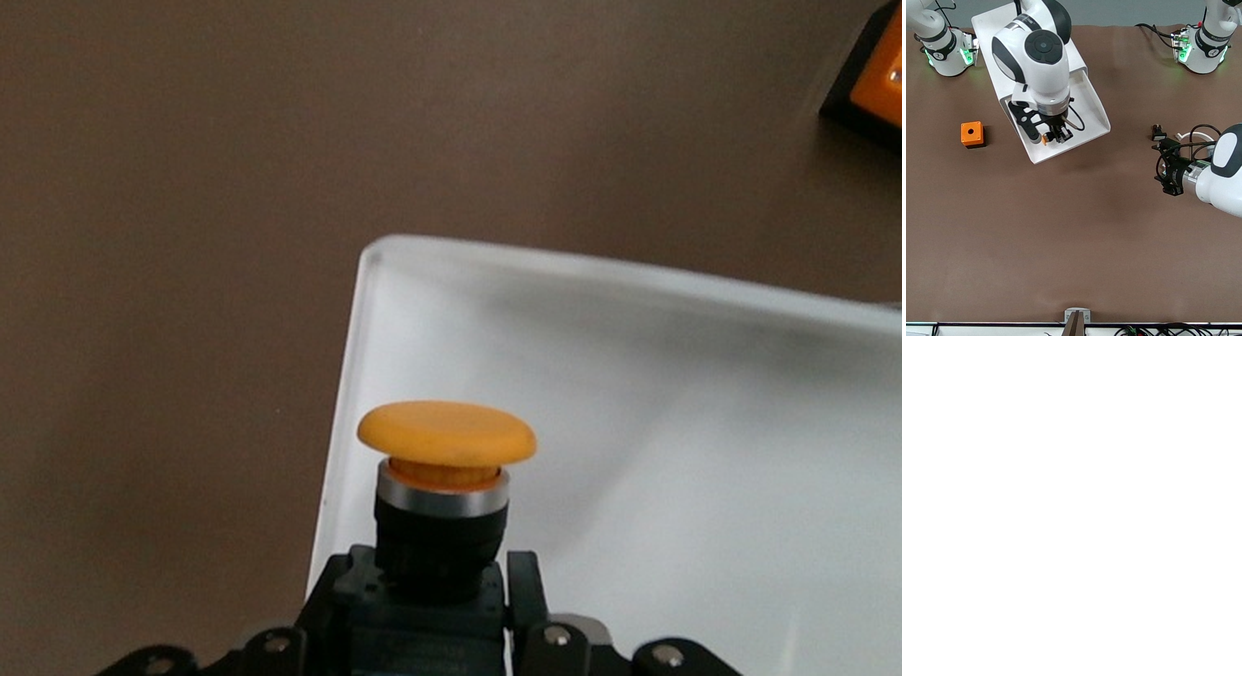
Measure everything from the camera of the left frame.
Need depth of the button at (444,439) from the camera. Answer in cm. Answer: 13.4 cm.
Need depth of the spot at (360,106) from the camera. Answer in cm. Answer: 40.1 cm.
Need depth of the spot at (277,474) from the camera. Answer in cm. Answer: 41.9 cm.
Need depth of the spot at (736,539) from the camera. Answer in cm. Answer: 20.0 cm.
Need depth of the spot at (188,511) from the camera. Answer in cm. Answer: 42.2 cm.
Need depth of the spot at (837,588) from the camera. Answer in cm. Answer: 20.0 cm.
